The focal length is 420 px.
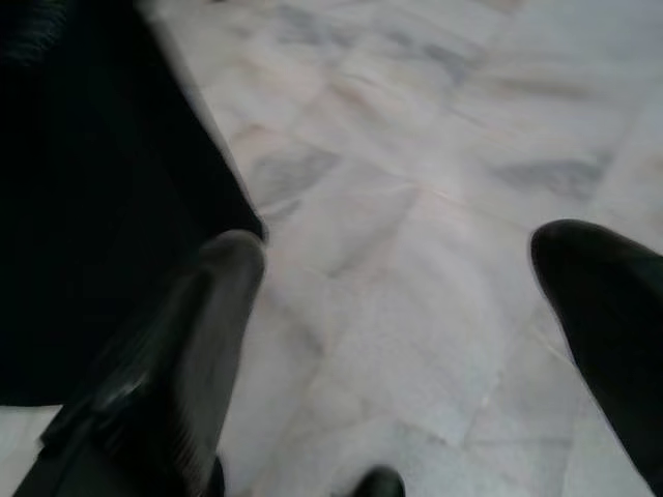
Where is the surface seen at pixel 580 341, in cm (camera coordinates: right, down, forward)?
(5.0, 1.9, 8.5)

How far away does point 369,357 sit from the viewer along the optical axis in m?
0.698

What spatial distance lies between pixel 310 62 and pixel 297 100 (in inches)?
4.52

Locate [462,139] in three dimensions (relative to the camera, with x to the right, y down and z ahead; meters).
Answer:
(0.261, -0.218, 0.846)

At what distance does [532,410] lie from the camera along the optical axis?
63.1 cm

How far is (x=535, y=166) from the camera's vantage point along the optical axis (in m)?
0.813

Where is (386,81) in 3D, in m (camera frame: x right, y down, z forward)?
(0.117, -0.366, 0.919)

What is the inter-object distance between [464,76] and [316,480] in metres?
0.827

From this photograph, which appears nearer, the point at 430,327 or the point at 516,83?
the point at 430,327

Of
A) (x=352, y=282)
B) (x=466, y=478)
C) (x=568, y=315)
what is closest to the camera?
(x=568, y=315)

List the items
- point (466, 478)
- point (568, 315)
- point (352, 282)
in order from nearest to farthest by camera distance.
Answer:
1. point (568, 315)
2. point (466, 478)
3. point (352, 282)

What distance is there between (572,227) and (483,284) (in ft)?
2.213

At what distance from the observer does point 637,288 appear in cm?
6.7

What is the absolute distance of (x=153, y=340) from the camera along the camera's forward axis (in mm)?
59

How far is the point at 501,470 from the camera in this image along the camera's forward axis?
613mm

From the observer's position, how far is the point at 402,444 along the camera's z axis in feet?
2.089

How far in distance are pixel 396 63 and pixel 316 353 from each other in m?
0.655

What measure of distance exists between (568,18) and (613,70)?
163mm

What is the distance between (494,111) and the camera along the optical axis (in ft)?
2.809

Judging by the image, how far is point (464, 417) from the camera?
0.640 metres

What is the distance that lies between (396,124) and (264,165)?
0.953ft

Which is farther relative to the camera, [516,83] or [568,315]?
[516,83]

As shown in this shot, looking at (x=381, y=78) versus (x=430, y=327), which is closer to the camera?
(x=430, y=327)
